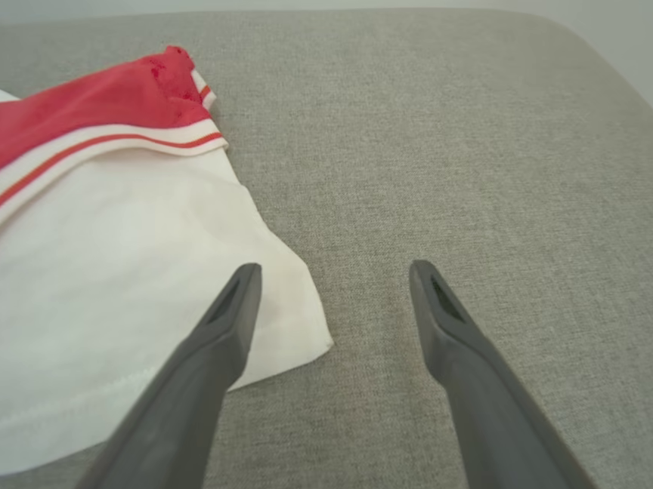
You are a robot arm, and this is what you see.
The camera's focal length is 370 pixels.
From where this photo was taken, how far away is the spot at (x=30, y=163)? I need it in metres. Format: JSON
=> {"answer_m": 0.132}
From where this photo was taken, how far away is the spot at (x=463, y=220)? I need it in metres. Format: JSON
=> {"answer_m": 0.179}
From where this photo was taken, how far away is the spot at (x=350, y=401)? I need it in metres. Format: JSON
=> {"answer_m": 0.132}
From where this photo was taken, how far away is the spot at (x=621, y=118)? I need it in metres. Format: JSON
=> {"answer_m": 0.245}
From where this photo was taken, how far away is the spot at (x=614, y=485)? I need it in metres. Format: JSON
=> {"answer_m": 0.116}
